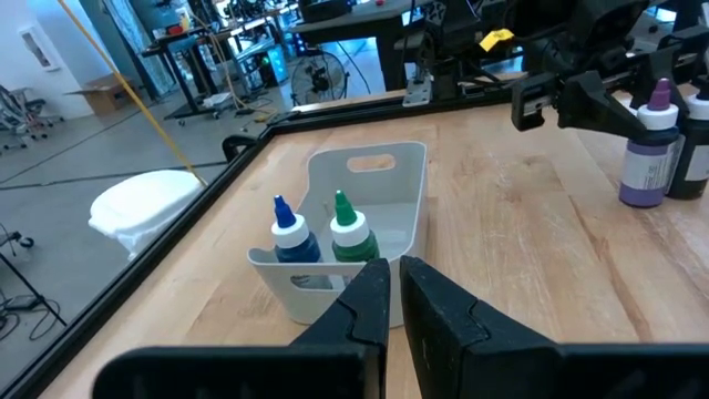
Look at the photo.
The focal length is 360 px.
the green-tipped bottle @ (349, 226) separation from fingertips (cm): 15.7
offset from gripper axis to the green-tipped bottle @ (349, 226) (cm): left by 1.7 / down by 5.1
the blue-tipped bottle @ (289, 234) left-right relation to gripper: left
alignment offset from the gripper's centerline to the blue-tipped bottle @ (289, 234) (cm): left by 6.3 / down by 6.1
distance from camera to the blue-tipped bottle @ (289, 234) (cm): 27.7
